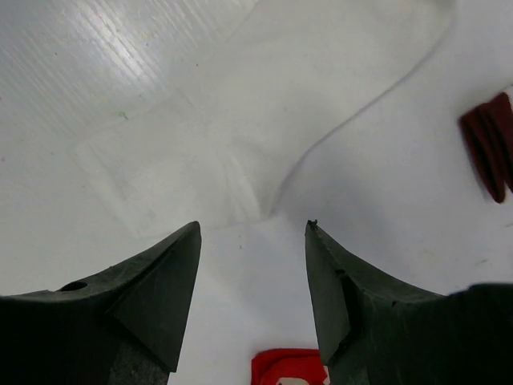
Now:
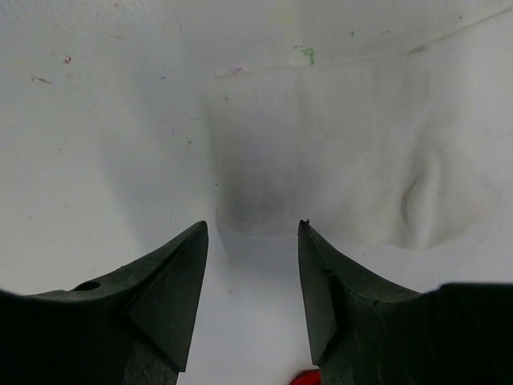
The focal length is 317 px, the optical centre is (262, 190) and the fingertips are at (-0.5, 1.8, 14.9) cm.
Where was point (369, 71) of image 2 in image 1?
[163, 110]
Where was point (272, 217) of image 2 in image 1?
[152, 223]
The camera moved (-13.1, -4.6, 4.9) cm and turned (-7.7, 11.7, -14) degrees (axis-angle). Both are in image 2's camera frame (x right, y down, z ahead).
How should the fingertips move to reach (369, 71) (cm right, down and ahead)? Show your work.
Same point in image 1: (163, 110)
Lens distortion: small
Corrected for the turn = (163, 110) rotated by (7.7, -11.7, 14) degrees = (111, 20)
Parallax in x = 111 - 369 = -258 px
Pixels from centre = 111 - 262 = -151 px
Depth = (focal length · move right - pixels from centre · move ahead) / parallax = (317 · (-13.1) - (-151) · 4.9) / (-258) = (-4152.7 - (-739.9)) / (-258) = -3412.8 / (-258) = 13.2 cm
Right of the camera = (x - centre x) · depth / focal length = (369 - 262) · 13.2 / 317 = 4.5 cm
Down from the camera = (y - centre y) · depth / focal length = (71 - 190) · 13.2 / 317 = -5.0 cm
Offset = (right, down, depth) - fingertips = (4.5, -5.0, 13.2) - (-0.5, 1.8, 14.9) = (5.0, -6.8, -1.7) cm
Would the fingertips close on that exact spot? no
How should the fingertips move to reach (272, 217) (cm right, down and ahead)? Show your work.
Same point in image 1: (152, 223)
Lens distortion: small
Corrected for the turn = (152, 223) rotated by (7.7, -11.7, 14) degrees = (73, 143)
Parallax in x = 73 - 272 = -199 px
Pixels from centre = 73 - 262 = -189 px
Depth = (focal length · move right - pixels from centre · move ahead) / parallax = (317 · (-13.1) - (-189) · 4.9) / (-199) = (-4152.7 - (-926.1)) / (-199) = -3226.6 / (-199) = 16.2 cm
Right of the camera = (x - centre x) · depth / focal length = (272 - 262) · 16.2 / 317 = 0.5 cm
Down from the camera = (y - centre y) · depth / focal length = (217 - 190) · 16.2 / 317 = 1.4 cm
Offset = (right, down, depth) - fingertips = (0.5, 1.4, 16.2) - (-0.5, 1.8, 14.9) = (1.0, -0.4, 1.3) cm
Would the fingertips close on that exact spot? maybe
